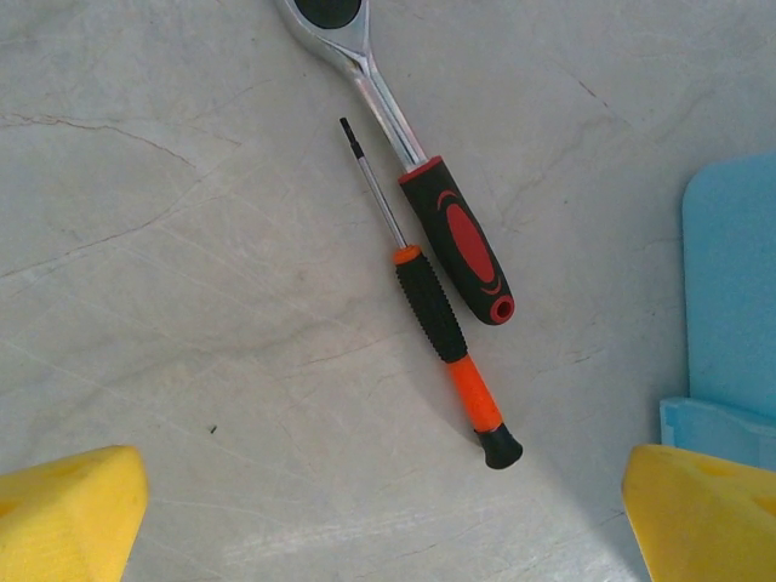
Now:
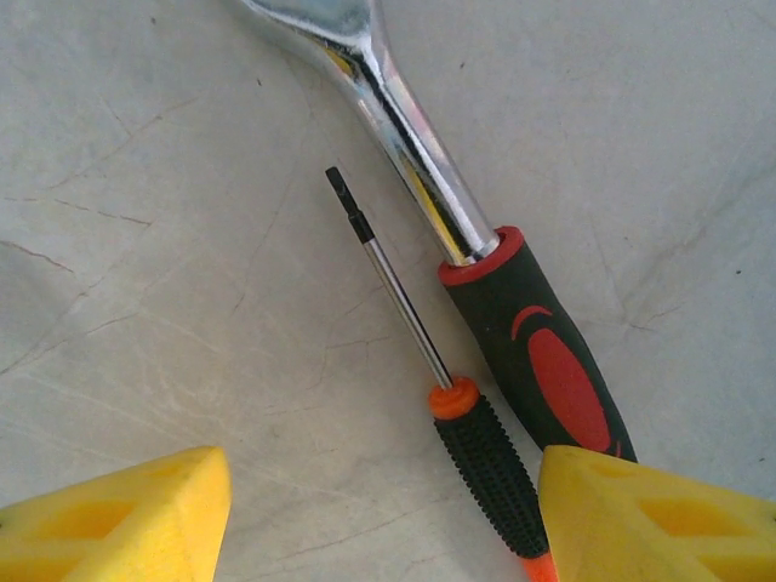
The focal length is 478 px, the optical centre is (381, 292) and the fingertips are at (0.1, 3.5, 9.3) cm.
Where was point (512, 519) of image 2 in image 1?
[442, 331]
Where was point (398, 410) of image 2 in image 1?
[373, 267]
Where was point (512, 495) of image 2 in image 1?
[442, 317]
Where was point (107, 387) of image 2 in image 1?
[205, 238]
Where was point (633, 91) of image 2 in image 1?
[499, 95]
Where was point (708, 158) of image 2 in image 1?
[542, 135]
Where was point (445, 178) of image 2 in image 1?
[401, 125]
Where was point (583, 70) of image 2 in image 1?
[472, 83]
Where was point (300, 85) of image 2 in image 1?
[325, 78]
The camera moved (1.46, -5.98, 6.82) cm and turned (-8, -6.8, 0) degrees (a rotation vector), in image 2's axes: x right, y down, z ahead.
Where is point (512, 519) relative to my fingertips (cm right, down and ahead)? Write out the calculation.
Same point in image 1: (442, 331)
Lens distortion: small
With the camera's turn undone = (442, 331) rotated by (8, 6.8, 0) degrees = (501, 264)
Shift in y = 264 − 519 = -255 px
Pixels from centre = 264 − 292 = -28 px
Depth = (focal length × move down − pixels from centre × move ahead) / shift = (478 × (-5.98) − (-28) × 6.82) / (-255) = (-2858.44 − (-190.96)) / (-255) = -2667.48 / (-255) = 10.5 cm
Right of the camera = (x − centre x) × depth / focal length = (512 − 381) × 10.5 / 478 = 2.9 cm
Down from the camera = (y − centre y) × depth / focal length = (519 − 292) × 10.5 / 478 = 5.0 cm
Offset = (right, down, depth) − fingertips = (2.9, 5.0, 10.5) − (0.1, 3.5, 9.3) = (2.8, 1.5, 1.2) cm
Between the fingers? no
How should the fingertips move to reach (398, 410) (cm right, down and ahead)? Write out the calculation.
Same point in image 1: (373, 267)
Lens distortion: small
With the camera's turn undone = (373, 267) rotated by (8, 6.8, 0) degrees = (430, 199)
Shift in y = 199 − 410 = -211 px
Pixels from centre = 199 − 292 = -93 px
Depth = (focal length × move down − pixels from centre × move ahead) / shift = (478 × (-5.98) − (-93) × 6.82) / (-211) = (-2858.44 − (-634.26)) / (-211) = -2224.18 / (-211) = 10.5 cm
Right of the camera = (x − centre x) × depth / focal length = (398 − 381) × 10.5 / 478 = 0.4 cm
Down from the camera = (y − centre y) × depth / focal length = (410 − 292) × 10.5 / 478 = 2.6 cm
Offset = (right, down, depth) − fingertips = (0.4, 2.6, 10.5) − (0.1, 3.5, 9.3) = (0.3, -0.9, 1.2) cm
Between the fingers? no
